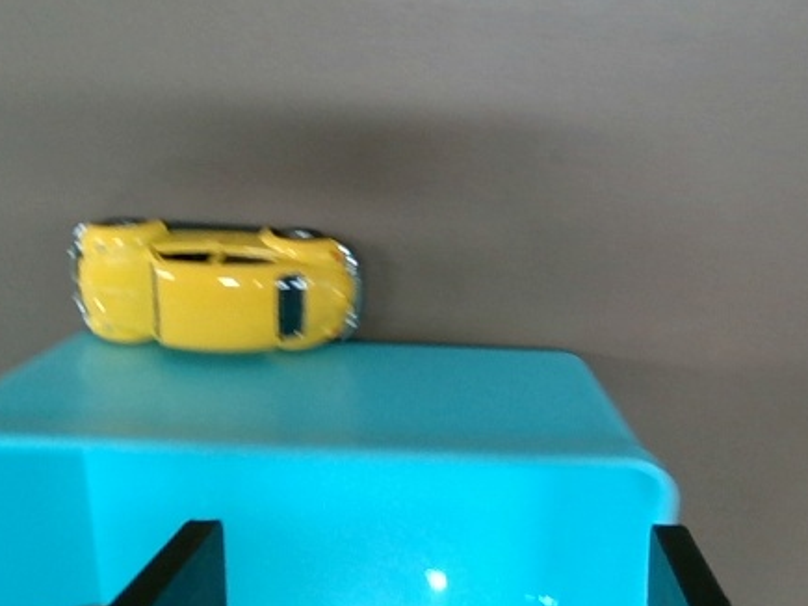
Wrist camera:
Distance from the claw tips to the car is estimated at 14.4 centimetres.
